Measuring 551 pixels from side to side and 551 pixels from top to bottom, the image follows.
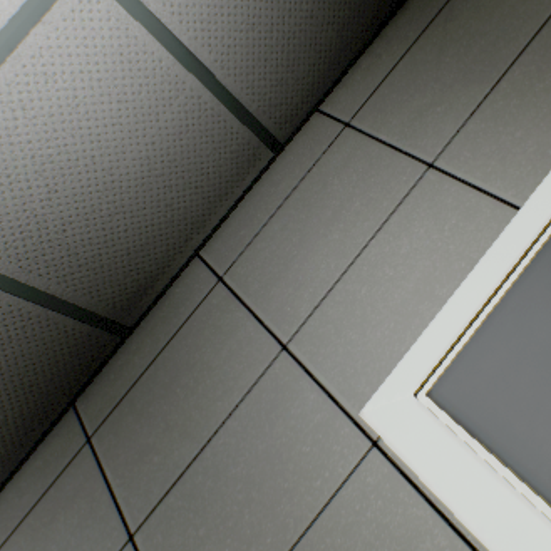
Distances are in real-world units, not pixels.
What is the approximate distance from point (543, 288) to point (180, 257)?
147 centimetres

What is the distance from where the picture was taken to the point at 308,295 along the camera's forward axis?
1.91 m

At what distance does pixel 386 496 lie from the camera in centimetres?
145

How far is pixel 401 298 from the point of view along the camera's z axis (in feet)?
5.47

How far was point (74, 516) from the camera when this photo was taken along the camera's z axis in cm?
215

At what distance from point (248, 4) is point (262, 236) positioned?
0.86 m

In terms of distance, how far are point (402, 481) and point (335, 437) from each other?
25 cm

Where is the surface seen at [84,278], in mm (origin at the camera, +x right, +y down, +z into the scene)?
(-698, 7, 2161)

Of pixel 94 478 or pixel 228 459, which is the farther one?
pixel 94 478

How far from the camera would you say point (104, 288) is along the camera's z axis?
87.6 inches

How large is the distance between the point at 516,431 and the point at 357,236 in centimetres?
86

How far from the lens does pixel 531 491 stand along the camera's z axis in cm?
122

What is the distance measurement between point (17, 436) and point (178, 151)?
1320 millimetres

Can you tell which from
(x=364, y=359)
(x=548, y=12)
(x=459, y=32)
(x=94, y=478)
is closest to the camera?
(x=364, y=359)

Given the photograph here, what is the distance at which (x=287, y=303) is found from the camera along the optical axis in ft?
6.41

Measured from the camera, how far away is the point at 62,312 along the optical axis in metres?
2.20

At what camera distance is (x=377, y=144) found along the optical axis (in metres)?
2.01

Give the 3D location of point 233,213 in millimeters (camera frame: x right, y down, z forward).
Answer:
(-164, -271, 2356)

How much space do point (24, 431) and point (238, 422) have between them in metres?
1.02

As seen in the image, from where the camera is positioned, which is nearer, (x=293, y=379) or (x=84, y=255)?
(x=293, y=379)

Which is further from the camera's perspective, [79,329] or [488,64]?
[79,329]

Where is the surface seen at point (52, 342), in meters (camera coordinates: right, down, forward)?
(-0.83, 0.25, 2.23)

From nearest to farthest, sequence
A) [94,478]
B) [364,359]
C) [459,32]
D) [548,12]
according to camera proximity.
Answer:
[364,359] → [548,12] → [459,32] → [94,478]
